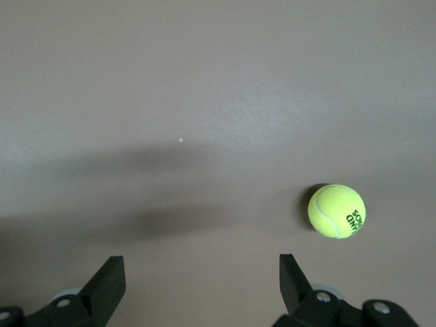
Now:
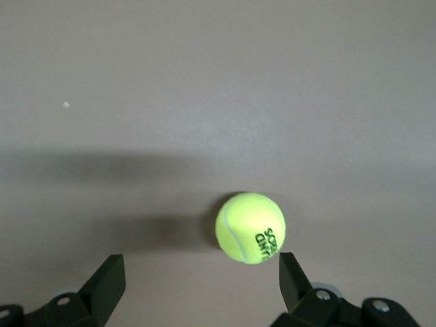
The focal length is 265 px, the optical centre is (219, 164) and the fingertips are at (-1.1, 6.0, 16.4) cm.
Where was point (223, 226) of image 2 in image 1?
[317, 212]
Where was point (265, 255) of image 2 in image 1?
[354, 230]
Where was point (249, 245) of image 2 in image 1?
[342, 224]
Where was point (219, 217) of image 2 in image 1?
[312, 206]
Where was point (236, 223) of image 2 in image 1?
[328, 209]
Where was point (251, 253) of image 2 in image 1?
[343, 230]
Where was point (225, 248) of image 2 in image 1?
[320, 228]
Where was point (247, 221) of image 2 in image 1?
[337, 207]
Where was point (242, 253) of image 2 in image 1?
[336, 231]
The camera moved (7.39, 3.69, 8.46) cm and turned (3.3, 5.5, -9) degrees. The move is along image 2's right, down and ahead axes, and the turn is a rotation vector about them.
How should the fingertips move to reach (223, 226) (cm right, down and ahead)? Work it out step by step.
Same point in image 1: (317, 212)
Lens distortion: small
With the camera's turn undone = (317, 212) rotated by (-3.3, -5.5, 9) degrees = (281, 239)
Parallax in x = 281 - 223 = 58 px
Pixels from centre = 281 - 219 = 62 px
Depth = (focal length * move right - pixels from centre * move ahead) / parallax = (265 * 7.39 - 62 * 8.46) / 58 = (1958.35 - 524.52) / 58 = 1433.83 / 58 = 24.7 cm
Right of the camera = (x - centre x) * depth / focal length = (223 - 219) * 24.7 / 265 = 0.4 cm
Down from the camera = (y - centre y) * depth / focal length = (226 - 164) * 24.7 / 265 = 5.8 cm
Offset = (right, down, depth) - fingertips = (0.4, 5.8, 24.7) - (-1.1, 6.0, 16.4) = (1.5, -0.2, 8.3) cm
Is that point where the fingertips would close? no
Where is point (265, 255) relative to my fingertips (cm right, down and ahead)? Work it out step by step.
Same point in image 1: (354, 230)
Lens distortion: small
With the camera's turn undone = (354, 230) rotated by (-3.3, -5.5, 9) degrees = (313, 261)
Parallax in x = 313 - 265 = 48 px
Pixels from centre = 313 - 219 = 94 px
Depth = (focal length * move right - pixels from centre * move ahead) / parallax = (265 * 7.39 - 94 * 8.46) / 48 = (1958.35 - 795.24) / 48 = 1163.11 / 48 = 24.2 cm
Right of the camera = (x - centre x) * depth / focal length = (265 - 219) * 24.2 / 265 = 4.2 cm
Down from the camera = (y - centre y) * depth / focal length = (255 - 164) * 24.2 / 265 = 8.3 cm
Offset = (right, down, depth) - fingertips = (4.2, 8.3, 24.2) - (-1.1, 6.0, 16.4) = (5.3, 2.3, 7.8) cm
Is that point where the fingertips would close? no
